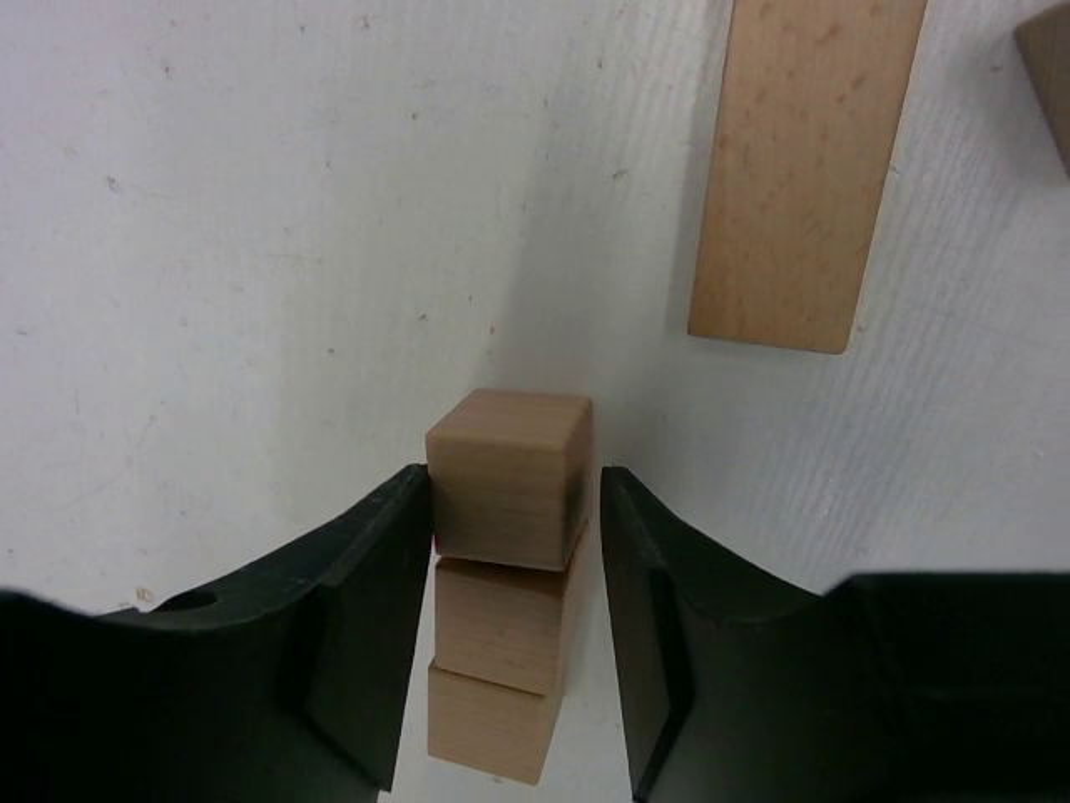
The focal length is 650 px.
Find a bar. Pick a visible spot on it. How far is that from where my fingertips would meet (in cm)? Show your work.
Where the fingertips would meet: pixel (509, 514), depth ≈ 14.8 cm
Bar: pixel (810, 168), depth ≈ 11.8 cm
Forward = object depth - fingertip depth = 11.8 - 14.8 = -3.0 cm
Right of the fingertips ≈ 5.6 cm
Down from the fingertips ≈ -6.8 cm
Total distance = √(forward² + right² + down²) = √((-3.0)² + 5.6² + (-6.8)²) = 9.3 cm
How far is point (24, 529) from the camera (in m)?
0.226
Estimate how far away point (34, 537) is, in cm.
22.6
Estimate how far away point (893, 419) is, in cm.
14.0
